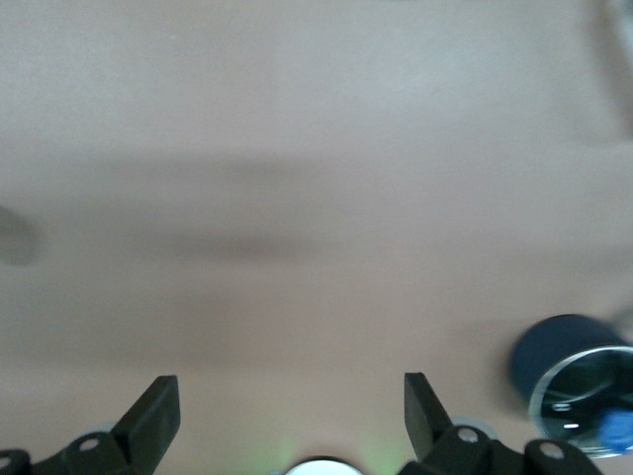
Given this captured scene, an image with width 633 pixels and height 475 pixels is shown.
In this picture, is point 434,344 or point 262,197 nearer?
point 262,197

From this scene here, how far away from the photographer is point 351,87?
1.496 feet

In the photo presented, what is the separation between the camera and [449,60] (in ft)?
1.450

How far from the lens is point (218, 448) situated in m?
0.636

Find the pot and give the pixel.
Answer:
(575,382)

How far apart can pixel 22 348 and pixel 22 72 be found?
15.95 inches

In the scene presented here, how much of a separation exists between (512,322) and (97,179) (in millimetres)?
603

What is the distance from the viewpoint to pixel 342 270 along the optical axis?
0.528 metres

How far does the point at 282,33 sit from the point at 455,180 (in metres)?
0.274

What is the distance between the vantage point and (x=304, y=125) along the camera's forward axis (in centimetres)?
47.1

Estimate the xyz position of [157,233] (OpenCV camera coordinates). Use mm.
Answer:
(-221, -8, 522)

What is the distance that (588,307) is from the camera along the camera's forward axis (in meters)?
0.529

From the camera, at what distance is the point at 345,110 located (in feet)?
1.522

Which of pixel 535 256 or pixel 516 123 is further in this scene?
pixel 535 256

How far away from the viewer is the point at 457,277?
52.4cm

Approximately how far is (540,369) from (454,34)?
42.3cm

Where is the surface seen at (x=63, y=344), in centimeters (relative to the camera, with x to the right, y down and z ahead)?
(-39.3, 16.3, 58.3)

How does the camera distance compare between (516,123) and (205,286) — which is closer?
(516,123)
